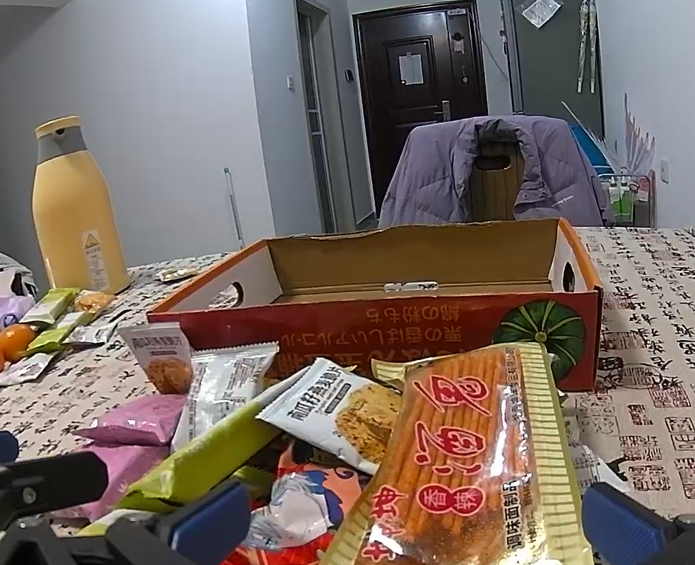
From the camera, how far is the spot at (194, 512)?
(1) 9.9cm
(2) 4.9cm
(1) 9.9cm

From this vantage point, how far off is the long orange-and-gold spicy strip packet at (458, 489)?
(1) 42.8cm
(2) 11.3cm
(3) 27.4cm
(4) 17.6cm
(4) 17.6cm

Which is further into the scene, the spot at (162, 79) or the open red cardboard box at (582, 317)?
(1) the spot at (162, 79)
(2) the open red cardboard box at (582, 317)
(1) the spot at (162, 79)

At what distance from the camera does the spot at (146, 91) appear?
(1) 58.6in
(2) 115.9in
(2) 115.9in

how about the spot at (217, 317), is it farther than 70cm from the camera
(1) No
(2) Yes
(1) No

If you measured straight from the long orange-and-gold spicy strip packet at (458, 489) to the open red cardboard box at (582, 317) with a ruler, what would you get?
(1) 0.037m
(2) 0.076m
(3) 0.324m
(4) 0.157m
(4) 0.157m

